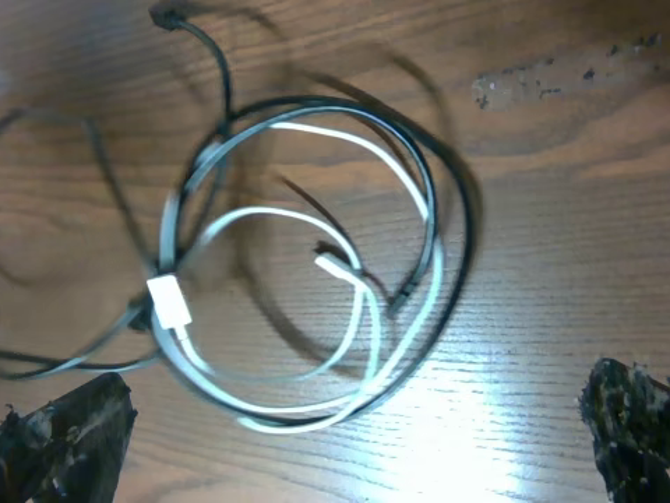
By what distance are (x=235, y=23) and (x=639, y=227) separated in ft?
0.747

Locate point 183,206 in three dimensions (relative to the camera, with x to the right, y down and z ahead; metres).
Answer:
(-0.095, -0.028, 0.285)

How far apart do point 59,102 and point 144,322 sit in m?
0.162

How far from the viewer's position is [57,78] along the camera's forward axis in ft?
1.018

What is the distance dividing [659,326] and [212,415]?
261 millimetres

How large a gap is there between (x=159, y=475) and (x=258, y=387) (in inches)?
4.90

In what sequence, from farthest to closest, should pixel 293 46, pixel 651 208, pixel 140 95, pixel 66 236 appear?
1. pixel 66 236
2. pixel 140 95
3. pixel 293 46
4. pixel 651 208

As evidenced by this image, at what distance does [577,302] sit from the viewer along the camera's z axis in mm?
205

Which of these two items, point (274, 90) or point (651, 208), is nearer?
point (651, 208)

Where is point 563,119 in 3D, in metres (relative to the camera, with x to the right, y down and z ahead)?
(0.100, -0.058, 0.195)

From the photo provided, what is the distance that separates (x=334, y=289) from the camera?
25.3 cm

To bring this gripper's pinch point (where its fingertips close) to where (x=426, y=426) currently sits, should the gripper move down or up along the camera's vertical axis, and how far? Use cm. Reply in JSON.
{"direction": "down", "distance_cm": 6.1}

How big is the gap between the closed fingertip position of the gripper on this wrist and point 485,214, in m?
0.148

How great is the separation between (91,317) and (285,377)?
0.536 feet

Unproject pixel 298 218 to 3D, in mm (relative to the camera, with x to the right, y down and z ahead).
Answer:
(-21, -18, 255)

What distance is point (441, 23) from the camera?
0.209 m

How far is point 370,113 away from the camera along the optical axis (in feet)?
0.746

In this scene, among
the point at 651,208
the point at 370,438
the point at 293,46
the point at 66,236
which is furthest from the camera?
the point at 66,236

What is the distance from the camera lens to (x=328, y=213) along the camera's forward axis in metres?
0.247

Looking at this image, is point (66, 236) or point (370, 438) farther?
point (66, 236)

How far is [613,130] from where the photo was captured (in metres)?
0.189

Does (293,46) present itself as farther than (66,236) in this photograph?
No

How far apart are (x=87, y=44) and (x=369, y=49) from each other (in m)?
0.195

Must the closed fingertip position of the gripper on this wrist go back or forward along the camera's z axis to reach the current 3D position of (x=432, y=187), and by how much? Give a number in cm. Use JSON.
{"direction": "forward", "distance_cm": 12.7}

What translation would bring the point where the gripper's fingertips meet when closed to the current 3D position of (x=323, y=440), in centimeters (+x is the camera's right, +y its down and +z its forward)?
(-0.9, 8.0, 17.8)

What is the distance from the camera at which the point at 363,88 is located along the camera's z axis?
22.8 cm

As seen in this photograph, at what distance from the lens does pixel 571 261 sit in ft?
0.667
